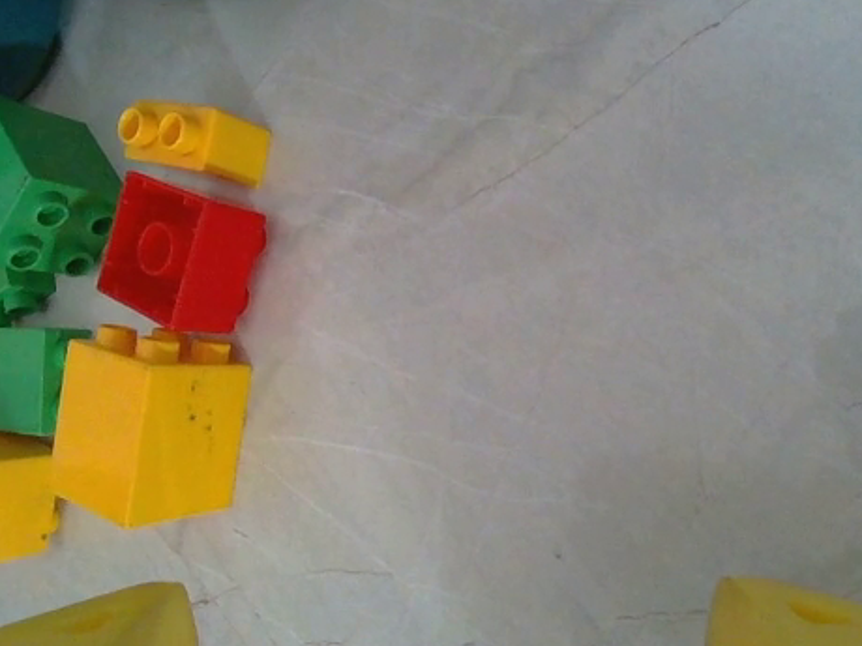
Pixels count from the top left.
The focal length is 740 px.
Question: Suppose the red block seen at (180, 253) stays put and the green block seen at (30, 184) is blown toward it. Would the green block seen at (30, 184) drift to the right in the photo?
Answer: yes

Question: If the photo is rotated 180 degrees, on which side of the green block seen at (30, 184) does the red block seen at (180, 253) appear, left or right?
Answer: left

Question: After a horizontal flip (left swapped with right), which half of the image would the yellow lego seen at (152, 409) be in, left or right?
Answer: right

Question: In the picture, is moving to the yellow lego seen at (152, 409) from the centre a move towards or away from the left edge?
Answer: towards

